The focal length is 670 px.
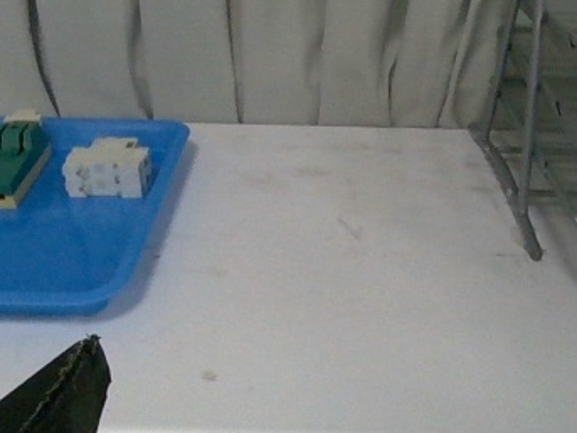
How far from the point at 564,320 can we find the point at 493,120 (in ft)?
0.985

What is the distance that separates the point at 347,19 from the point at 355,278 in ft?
0.979

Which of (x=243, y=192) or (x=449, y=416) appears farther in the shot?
(x=243, y=192)

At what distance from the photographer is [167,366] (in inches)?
18.66

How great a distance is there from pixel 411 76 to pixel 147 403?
480 mm

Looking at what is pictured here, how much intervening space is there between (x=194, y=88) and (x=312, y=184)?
0.194 meters

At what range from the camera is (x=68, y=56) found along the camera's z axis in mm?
760

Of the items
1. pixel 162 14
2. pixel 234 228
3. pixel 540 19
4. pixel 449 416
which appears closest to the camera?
pixel 449 416

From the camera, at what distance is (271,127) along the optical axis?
0.816 m

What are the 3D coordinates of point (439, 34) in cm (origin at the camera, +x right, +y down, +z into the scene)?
(16.3, -19.5, 71.3)

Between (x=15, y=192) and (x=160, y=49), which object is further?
(x=160, y=49)

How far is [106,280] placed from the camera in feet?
1.812

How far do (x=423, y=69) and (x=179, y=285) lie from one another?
0.382 metres

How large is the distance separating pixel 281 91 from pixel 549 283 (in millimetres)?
378

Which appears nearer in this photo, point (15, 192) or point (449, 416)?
point (449, 416)

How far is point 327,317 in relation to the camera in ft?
1.701

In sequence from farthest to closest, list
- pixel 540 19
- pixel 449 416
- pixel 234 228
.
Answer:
pixel 234 228 → pixel 540 19 → pixel 449 416

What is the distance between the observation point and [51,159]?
721 mm

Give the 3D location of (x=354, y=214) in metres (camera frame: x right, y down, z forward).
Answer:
(0.064, -0.002, 0.647)

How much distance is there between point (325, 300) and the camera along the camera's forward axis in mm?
536

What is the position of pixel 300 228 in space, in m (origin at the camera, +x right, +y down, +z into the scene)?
(0.011, 0.011, 0.626)

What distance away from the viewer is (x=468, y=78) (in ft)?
2.480

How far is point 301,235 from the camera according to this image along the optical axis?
615 mm
